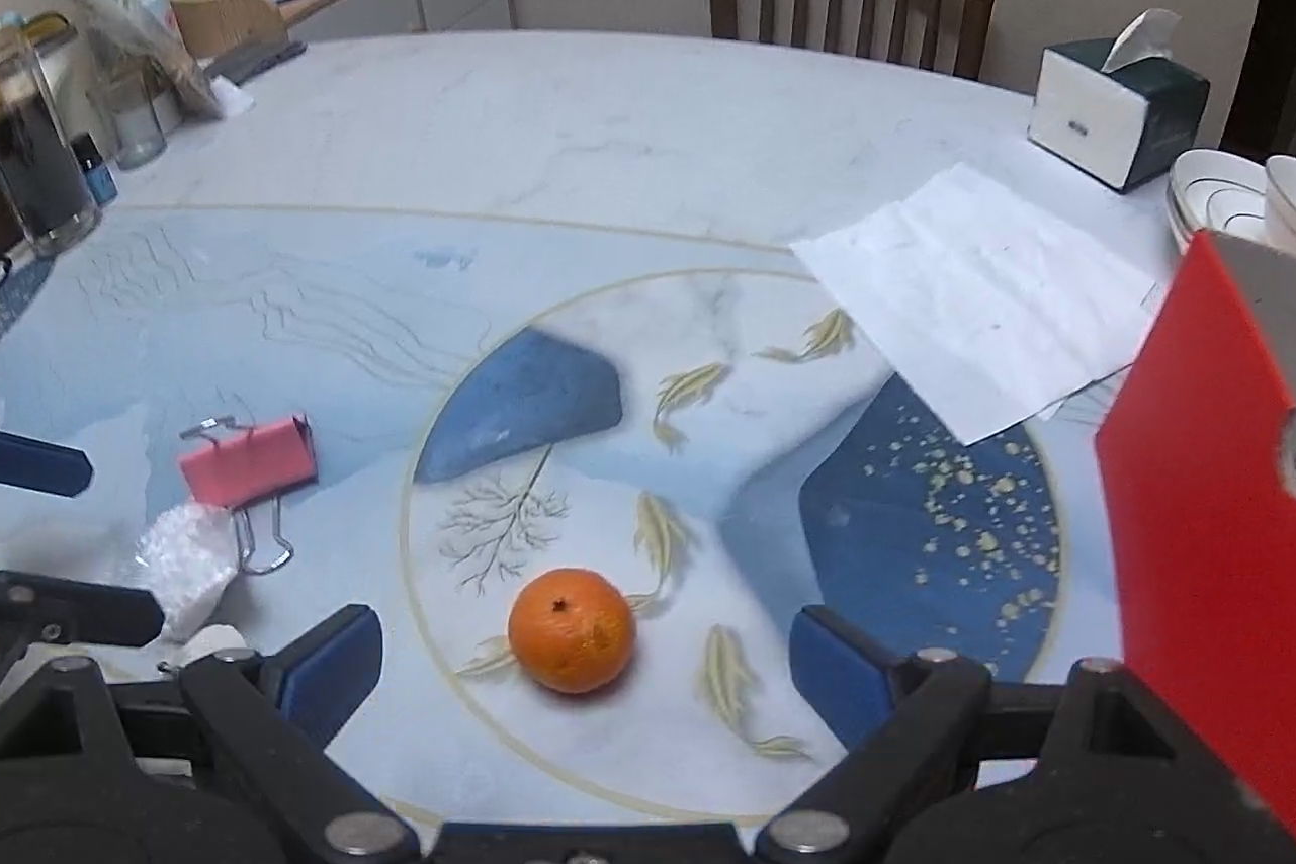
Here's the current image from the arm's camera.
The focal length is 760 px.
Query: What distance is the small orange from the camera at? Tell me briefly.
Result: 20.5 centimetres.
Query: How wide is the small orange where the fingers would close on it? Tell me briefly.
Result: Maybe 3.7 centimetres.
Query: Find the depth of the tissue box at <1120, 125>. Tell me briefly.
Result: The tissue box at <1120, 125> sits about 36.3 centimetres away.
